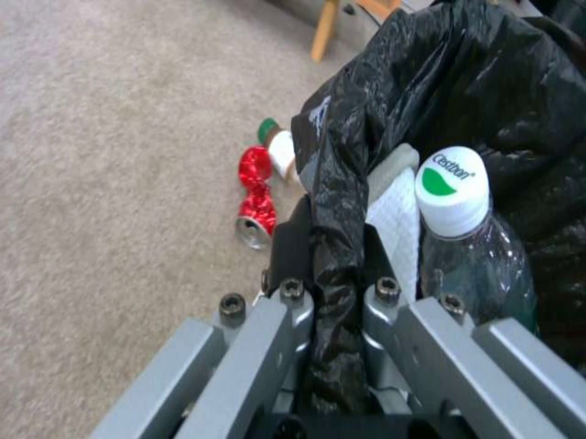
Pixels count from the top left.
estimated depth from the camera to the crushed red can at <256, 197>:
42cm
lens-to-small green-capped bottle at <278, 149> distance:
50cm
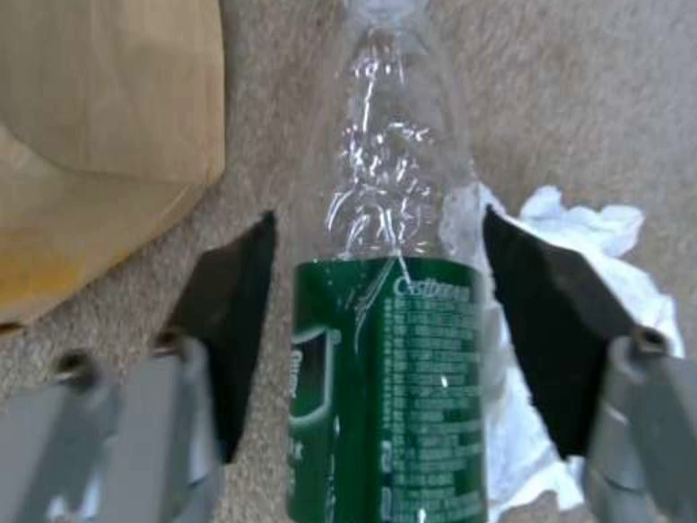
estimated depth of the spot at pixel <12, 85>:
9cm
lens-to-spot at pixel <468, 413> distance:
12cm
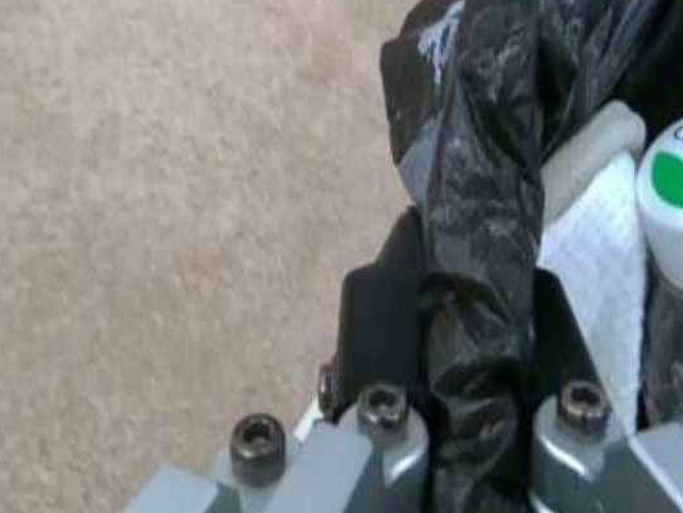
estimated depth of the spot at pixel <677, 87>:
17cm
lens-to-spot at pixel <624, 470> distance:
8cm
